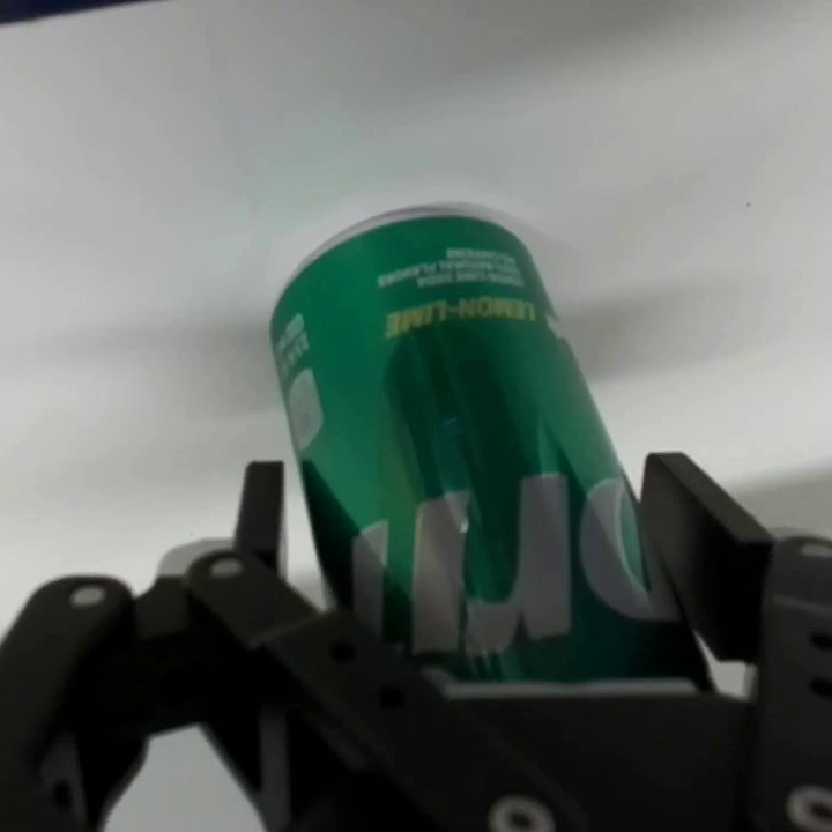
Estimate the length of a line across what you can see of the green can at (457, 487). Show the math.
Physical span ≈ 5.5 cm
Edges: (315, 543), (605, 429)
Span in the image = √((605 - 315)² + (543 - 429)²) = 312 px
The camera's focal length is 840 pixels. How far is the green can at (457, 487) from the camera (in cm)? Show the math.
Distance from the camera = focal length · physical span / span in the image = 840 · 5.5 / 312 = 14.8 cm
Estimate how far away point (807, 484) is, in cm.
34.5
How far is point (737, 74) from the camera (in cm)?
15.0
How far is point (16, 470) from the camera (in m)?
0.215
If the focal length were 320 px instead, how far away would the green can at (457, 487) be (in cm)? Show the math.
Distance from the camera = focal length · physical span / span in the image = 320 · 5.5 / 312 = 5.6 cm
